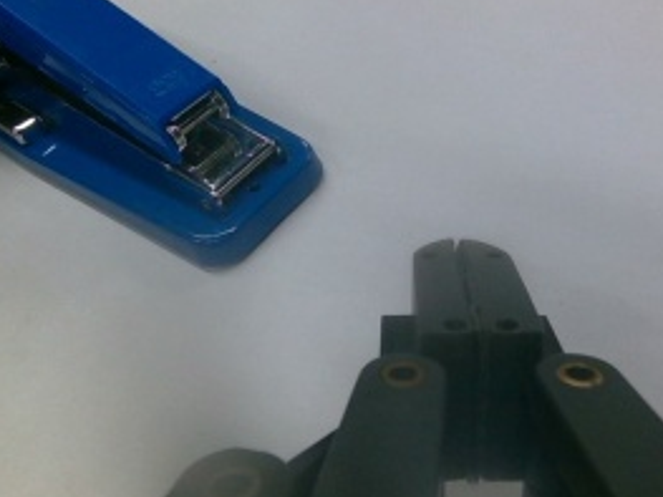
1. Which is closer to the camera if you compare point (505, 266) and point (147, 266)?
point (505, 266)
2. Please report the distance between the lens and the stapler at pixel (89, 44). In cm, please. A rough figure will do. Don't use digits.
sixteen centimetres
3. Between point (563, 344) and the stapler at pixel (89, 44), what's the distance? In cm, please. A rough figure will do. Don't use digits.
fifteen centimetres
